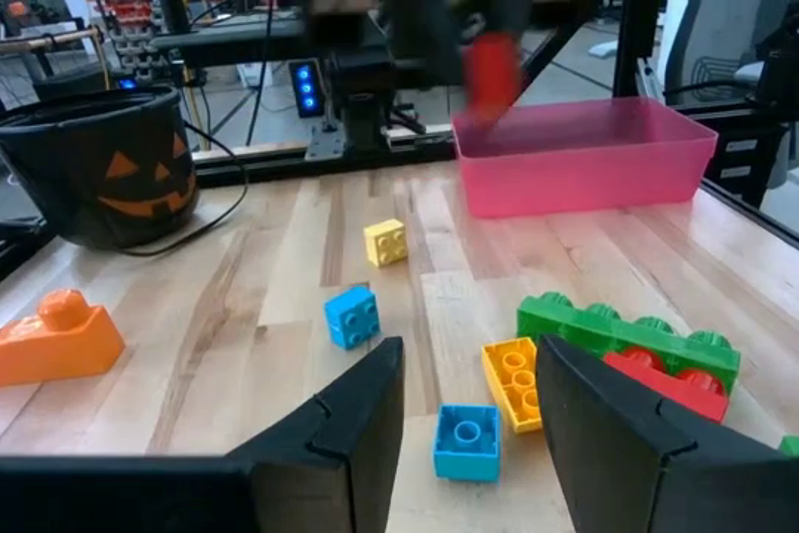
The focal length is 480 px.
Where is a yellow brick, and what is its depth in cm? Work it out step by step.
Location: (385, 236)
Edges: (367, 249), (405, 236)
Apparent size = √((405 − 367)² + (249 − 236)²) = 40 px
Actual size ≈ 3.5 cm
Depth = focal length × actual size ÷ apparent size = 480 × 3.5 ÷ 40 = 42.0 cm
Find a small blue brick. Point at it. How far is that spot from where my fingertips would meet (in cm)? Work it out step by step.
Where the fingertips would meet: at (474, 354), depth ≈ 11.0 cm
Small blue brick: at (466, 446), depth ≈ 23.2 cm
Ahead = object depth − fingertip depth = 23.2 − 11.0 = 12.2 cm
Right of the fingertips ≈ 0.8 cm
Down from the fingertips ≈ 6.6 cm
Straight-line distance = √(ahead² + right² + down²) = √(12.2² + 0.8² + 6.6²) = 13.9 cm
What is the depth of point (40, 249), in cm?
50.4
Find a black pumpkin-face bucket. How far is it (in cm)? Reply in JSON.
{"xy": [92, 148], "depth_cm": 42.3}
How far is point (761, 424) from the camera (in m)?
0.256
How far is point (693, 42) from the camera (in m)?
1.630
